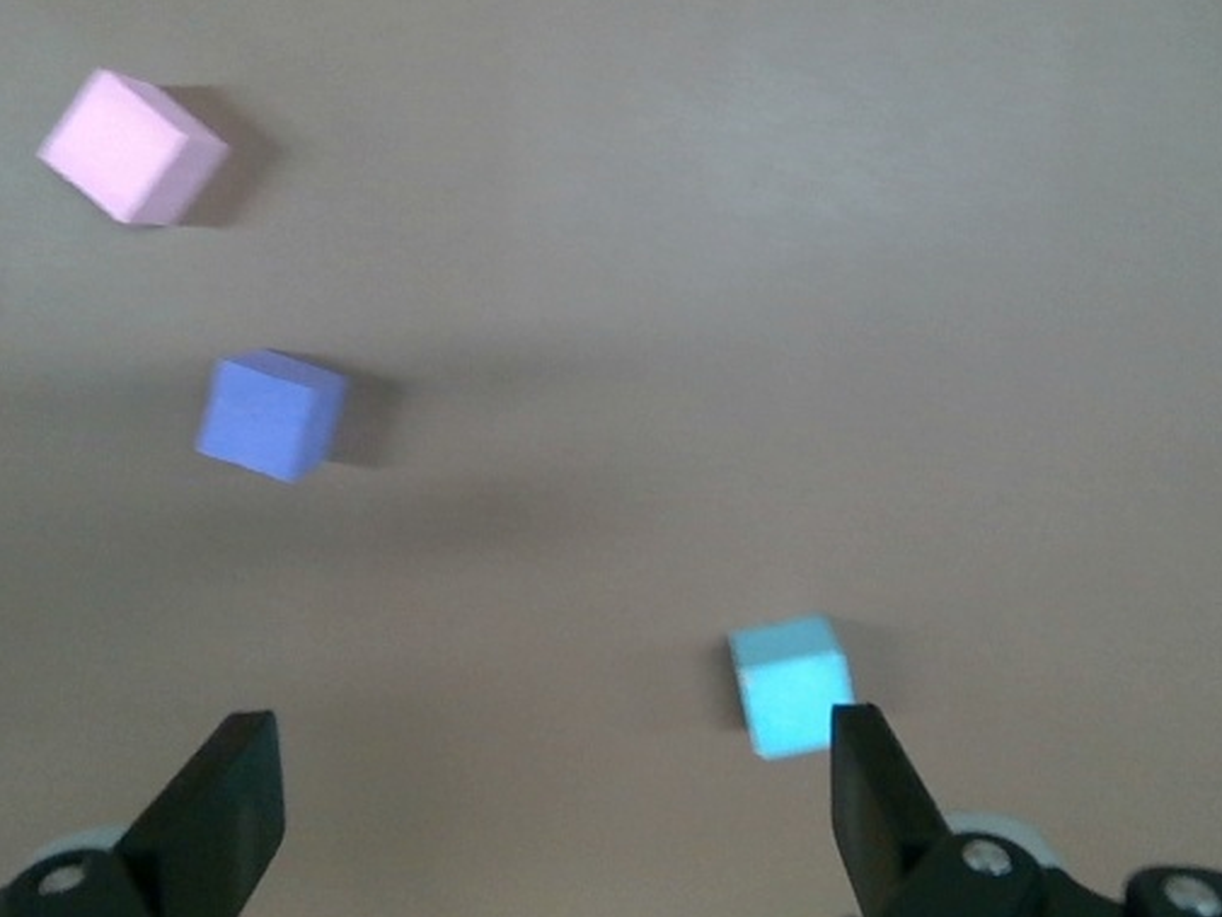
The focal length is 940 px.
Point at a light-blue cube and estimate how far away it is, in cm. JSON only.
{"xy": [790, 664], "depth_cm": 57.3}
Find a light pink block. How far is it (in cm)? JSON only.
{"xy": [127, 143], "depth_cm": 52.9}
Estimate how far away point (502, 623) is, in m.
0.627
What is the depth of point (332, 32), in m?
0.570
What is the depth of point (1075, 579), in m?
0.612
